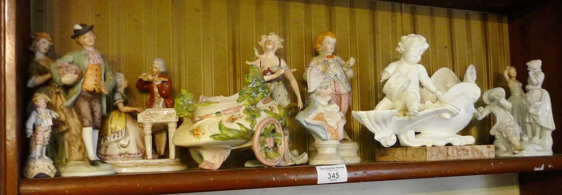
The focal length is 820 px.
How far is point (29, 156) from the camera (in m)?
1.303
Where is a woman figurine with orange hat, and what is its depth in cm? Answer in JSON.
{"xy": [53, 94], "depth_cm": 137.5}
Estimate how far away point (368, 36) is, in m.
1.721
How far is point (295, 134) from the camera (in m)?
1.612
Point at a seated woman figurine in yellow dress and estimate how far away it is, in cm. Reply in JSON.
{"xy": [121, 128], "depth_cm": 142.1}
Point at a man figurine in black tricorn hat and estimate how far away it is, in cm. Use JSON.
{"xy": [86, 85], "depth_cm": 136.4}
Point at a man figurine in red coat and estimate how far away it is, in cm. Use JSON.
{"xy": [158, 97], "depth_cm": 146.8}
